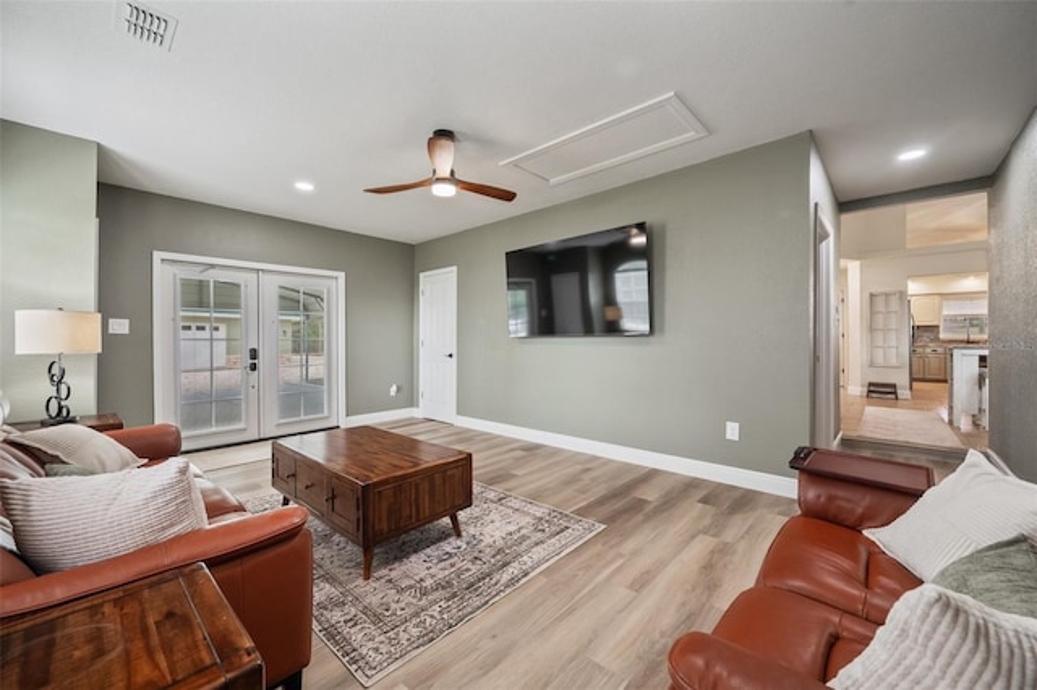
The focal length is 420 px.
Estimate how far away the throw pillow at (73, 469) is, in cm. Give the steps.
Endpoints: (45, 472), (96, 472)
Real size ≈ 17.8 cm
Size in pixels = 96 − 45 = 51 px
Depth = focal length × real size ÷ size in pixels = 420 × 17.8 ÷ 51 = 146.6 cm
